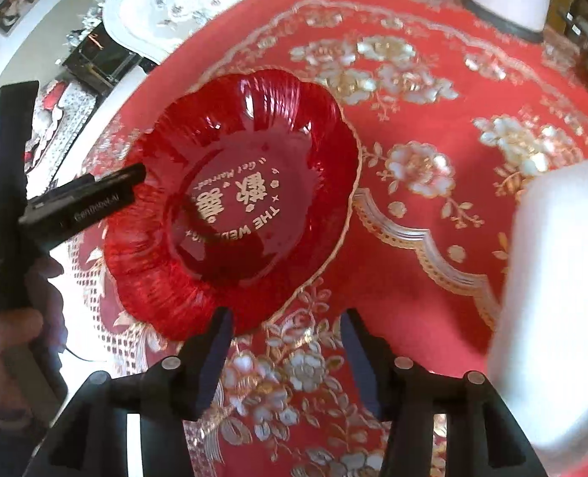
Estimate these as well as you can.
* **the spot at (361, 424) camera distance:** 12.9 cm
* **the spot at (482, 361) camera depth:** 11.8 cm
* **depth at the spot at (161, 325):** 13.9 cm
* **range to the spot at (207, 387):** 7.4 cm
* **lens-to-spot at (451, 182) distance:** 15.3 cm
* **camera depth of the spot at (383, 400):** 6.5 cm
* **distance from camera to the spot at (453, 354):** 12.6 cm
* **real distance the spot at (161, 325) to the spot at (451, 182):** 21.2 cm
